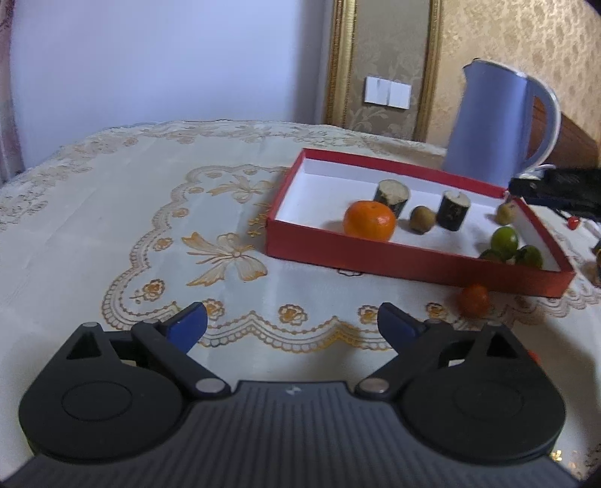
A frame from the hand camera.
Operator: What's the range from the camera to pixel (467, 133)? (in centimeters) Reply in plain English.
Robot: Roughly 38.5 centimetres from the viewpoint.
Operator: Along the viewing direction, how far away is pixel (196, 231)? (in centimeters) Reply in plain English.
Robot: I'd say 23.7 centimetres.
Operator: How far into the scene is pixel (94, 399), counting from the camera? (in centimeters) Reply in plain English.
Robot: Roughly 4.6 centimetres from the viewpoint.
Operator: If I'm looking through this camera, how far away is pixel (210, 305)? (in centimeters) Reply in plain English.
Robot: Around 17.2 centimetres.
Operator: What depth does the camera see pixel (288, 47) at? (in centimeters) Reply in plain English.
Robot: Pixel (288, 47) sits about 76.6 centimetres away.
